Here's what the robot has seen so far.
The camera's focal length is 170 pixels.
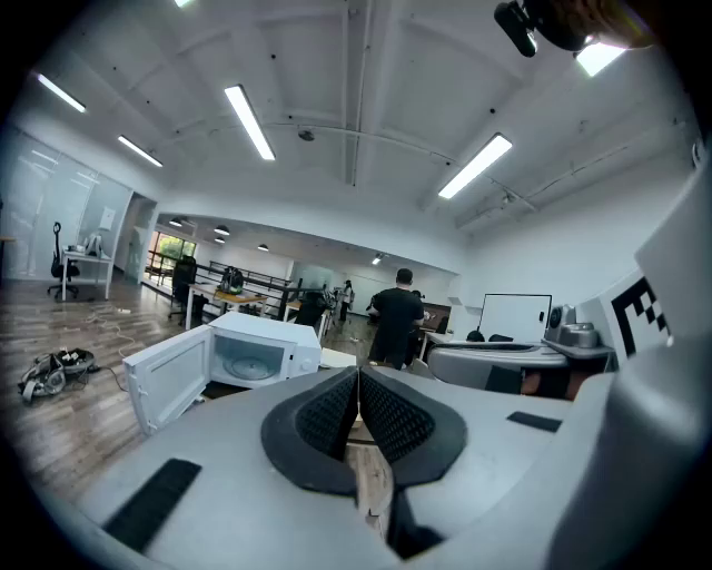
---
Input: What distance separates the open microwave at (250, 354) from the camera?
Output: It's 0.73 meters away.
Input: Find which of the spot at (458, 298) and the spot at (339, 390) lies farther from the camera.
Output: The spot at (458, 298) is further.
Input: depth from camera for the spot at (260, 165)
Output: 2.87 meters, roughly.
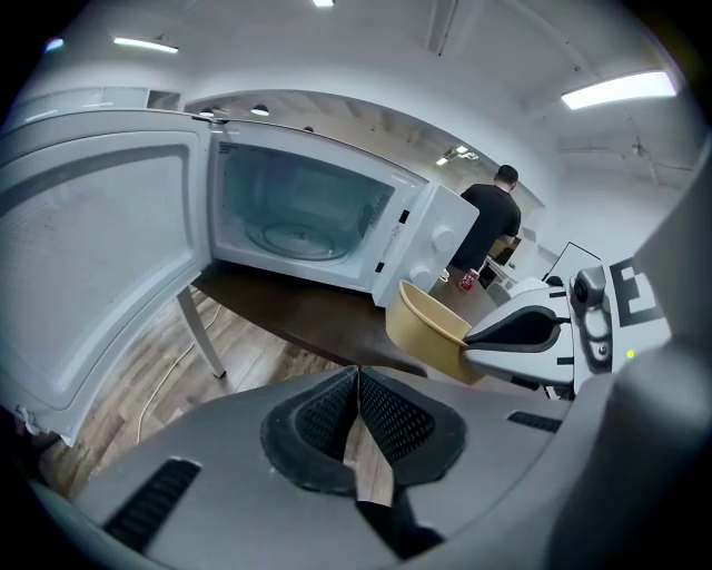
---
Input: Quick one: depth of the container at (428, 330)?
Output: About 0.15 meters from the camera.
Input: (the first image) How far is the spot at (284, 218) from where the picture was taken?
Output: Close to 2.97 meters.
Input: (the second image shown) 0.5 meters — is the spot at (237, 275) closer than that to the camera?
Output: yes
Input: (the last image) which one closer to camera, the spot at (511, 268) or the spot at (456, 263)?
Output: Closer: the spot at (456, 263)
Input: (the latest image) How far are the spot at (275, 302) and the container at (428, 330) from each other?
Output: Around 0.24 meters.
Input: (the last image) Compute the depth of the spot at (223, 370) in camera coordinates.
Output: That's 0.67 meters.
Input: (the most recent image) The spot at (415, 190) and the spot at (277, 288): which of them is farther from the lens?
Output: The farther one is the spot at (277, 288).
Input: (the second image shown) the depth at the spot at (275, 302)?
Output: It's roughly 0.27 meters from the lens.
